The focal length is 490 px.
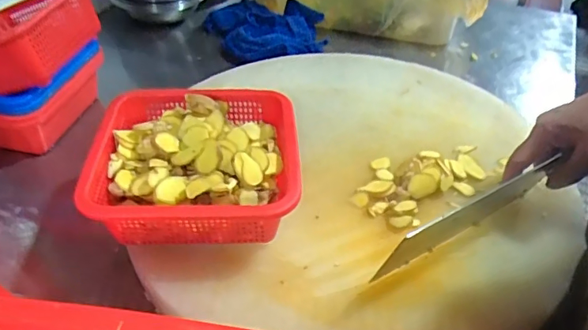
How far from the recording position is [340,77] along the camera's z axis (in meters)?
0.712

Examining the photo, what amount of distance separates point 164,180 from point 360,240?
185 mm

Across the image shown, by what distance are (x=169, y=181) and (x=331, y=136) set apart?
0.794 ft

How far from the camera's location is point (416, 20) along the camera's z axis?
3.048ft

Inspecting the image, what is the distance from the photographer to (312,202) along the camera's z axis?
0.493 meters

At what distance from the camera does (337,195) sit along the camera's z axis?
1.681 feet

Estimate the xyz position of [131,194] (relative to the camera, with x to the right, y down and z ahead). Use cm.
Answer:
(-13.9, 2.5, 42.0)

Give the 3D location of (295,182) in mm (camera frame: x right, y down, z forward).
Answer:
(2, 15, 409)

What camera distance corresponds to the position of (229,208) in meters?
0.382

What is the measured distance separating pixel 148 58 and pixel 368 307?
2.057 ft

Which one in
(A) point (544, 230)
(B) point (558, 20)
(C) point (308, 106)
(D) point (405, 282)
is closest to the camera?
(D) point (405, 282)

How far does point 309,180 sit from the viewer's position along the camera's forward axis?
51.7 centimetres

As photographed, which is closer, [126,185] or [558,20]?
[126,185]

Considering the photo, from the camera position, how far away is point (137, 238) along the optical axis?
16.38 inches

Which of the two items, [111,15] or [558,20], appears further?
[558,20]

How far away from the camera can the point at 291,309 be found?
1.312 feet

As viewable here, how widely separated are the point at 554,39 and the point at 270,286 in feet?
2.694

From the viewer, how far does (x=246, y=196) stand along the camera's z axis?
42.7 centimetres

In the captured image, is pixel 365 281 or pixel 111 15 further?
pixel 111 15

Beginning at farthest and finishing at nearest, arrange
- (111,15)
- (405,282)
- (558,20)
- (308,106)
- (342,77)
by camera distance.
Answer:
1. (558,20)
2. (111,15)
3. (342,77)
4. (308,106)
5. (405,282)

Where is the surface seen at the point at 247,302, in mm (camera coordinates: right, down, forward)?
(-38, 114, 402)

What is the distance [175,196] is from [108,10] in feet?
1.854

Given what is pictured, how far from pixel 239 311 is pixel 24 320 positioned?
16.3 cm
